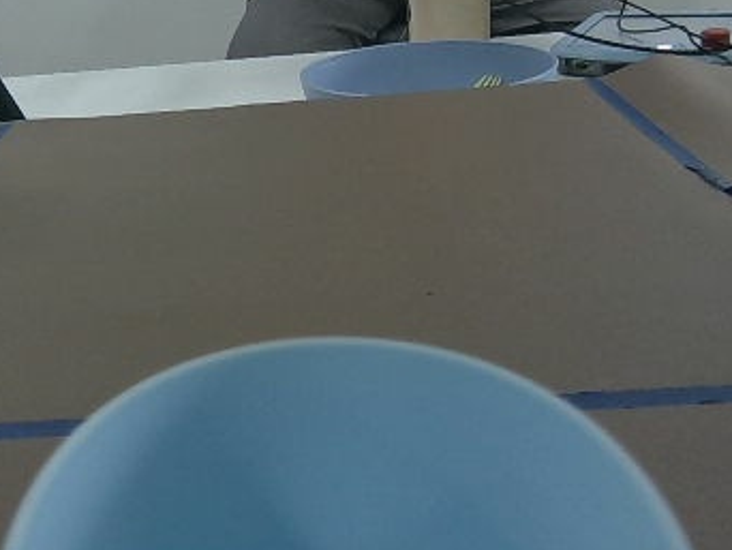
Give the depth of the point at (658, 163) relative to the camera. I need it in millimeters. A rough figure will do.
Answer: The distance between the camera and the point at (658, 163) comes out to 515 millimetres.
Nearer to camera: the point at (103, 377), or the point at (178, 215)?
Answer: Comparing the point at (103, 377) and the point at (178, 215), the smaller distance from the camera belongs to the point at (103, 377).
Give me the direct distance from the point at (658, 163) to the point at (596, 33). I need it in millimeters. A rough figure will do.
Answer: The vector from the point at (658, 163) to the point at (596, 33) has a length of 705 millimetres.
